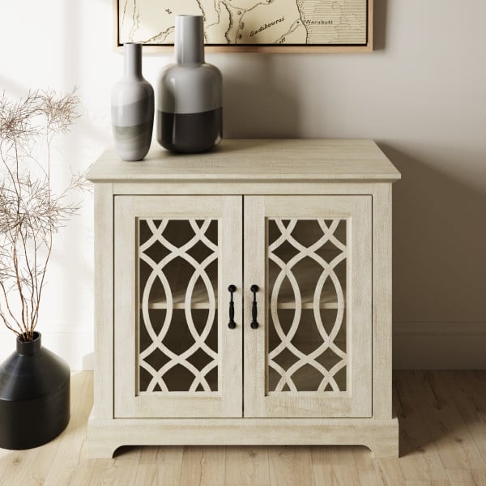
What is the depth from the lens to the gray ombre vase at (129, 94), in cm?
235.5
